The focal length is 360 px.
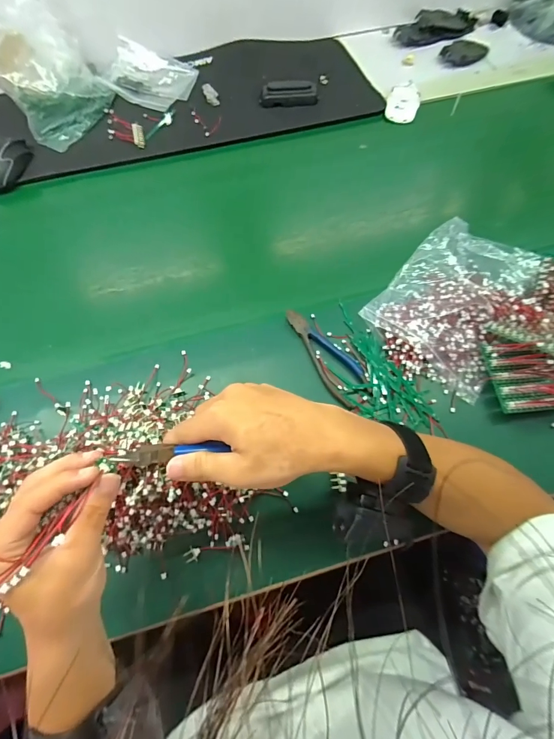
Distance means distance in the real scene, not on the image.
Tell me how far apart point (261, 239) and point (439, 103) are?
43.9cm

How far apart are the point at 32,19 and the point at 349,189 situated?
624mm

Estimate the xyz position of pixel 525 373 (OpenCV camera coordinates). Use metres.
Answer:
(0.285, 0.005, 0.415)

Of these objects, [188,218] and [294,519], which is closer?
[294,519]

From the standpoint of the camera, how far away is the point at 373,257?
1.904ft

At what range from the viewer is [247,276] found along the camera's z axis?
2.231ft

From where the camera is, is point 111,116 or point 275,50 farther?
point 275,50

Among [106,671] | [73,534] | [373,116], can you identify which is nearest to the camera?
[73,534]

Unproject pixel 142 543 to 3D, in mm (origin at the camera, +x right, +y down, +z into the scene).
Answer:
(-138, 178, 371)

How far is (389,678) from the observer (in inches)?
15.42

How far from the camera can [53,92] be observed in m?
0.633

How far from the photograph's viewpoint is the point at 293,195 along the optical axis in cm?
61.5

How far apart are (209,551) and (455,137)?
0.778m

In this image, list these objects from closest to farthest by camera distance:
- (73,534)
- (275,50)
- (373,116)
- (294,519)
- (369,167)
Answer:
1. (73,534)
2. (294,519)
3. (369,167)
4. (373,116)
5. (275,50)

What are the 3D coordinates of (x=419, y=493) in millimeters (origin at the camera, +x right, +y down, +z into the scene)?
(107, 93, 271)

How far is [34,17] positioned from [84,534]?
2.847ft

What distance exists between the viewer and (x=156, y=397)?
434 mm

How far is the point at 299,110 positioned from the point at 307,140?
0.346 feet

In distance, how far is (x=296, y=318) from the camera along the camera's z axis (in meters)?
0.471

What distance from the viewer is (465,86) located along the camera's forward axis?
2.337 ft

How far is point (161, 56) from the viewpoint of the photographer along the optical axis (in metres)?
0.765

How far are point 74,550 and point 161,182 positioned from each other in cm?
58.8

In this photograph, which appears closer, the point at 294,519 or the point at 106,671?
the point at 106,671
